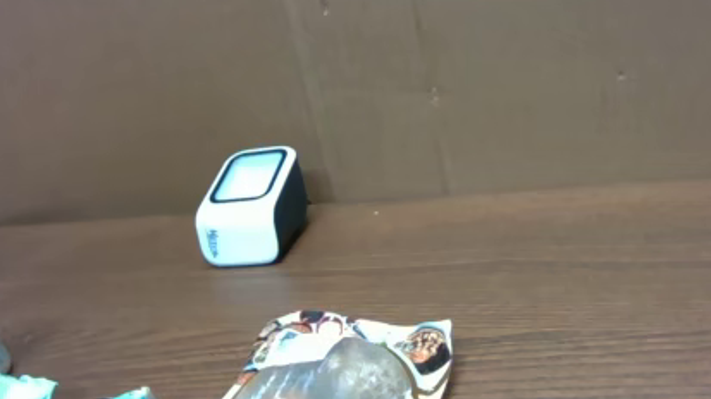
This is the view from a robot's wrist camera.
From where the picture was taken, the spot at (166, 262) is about 651 mm away.
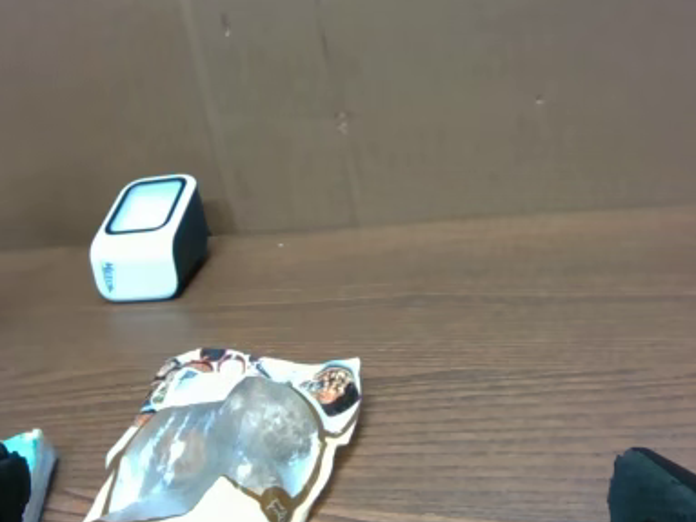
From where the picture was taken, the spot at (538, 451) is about 328 mm away.
